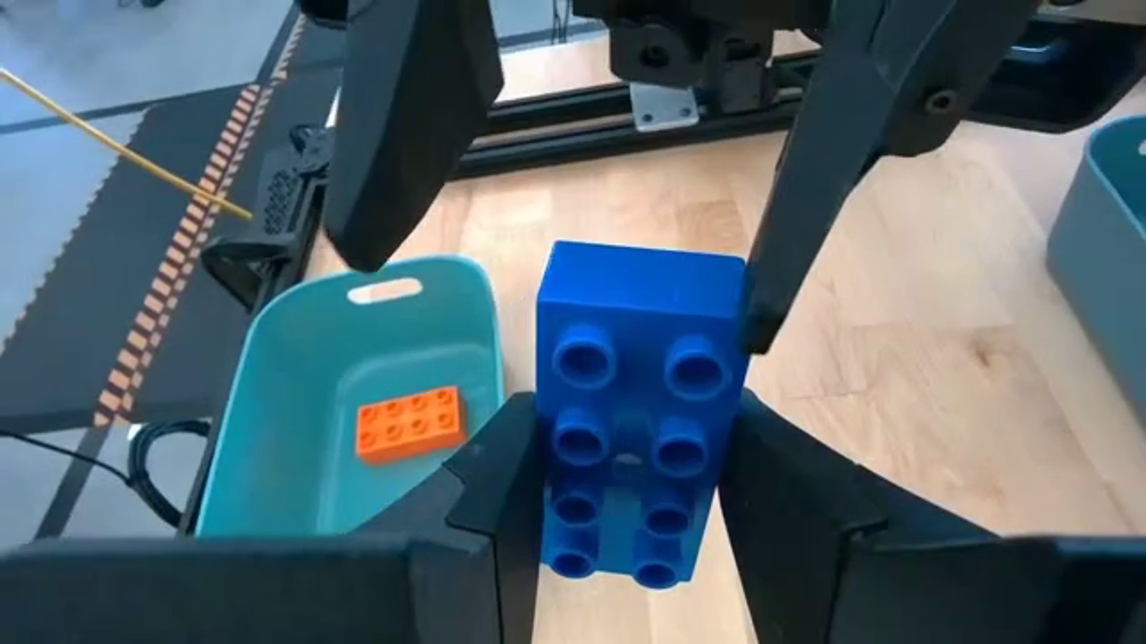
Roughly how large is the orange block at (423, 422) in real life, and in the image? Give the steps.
True span: about 6.6 cm
Opposite edges: (357, 437), (463, 413)
Span in pixels = sqrt((463 - 357)^2 + (437 - 413)^2) = 109 px
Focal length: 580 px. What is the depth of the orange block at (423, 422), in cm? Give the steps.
Distance = focal length * true span / span in pixels = 580 * 6.6 / 109 = 35.1 cm
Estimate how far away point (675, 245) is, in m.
0.415
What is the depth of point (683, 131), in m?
0.461
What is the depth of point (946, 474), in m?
0.300
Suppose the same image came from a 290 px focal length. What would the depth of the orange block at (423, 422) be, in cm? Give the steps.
Distance = focal length * true span / span in pixels = 290 * 6.6 / 109 = 17.6 cm
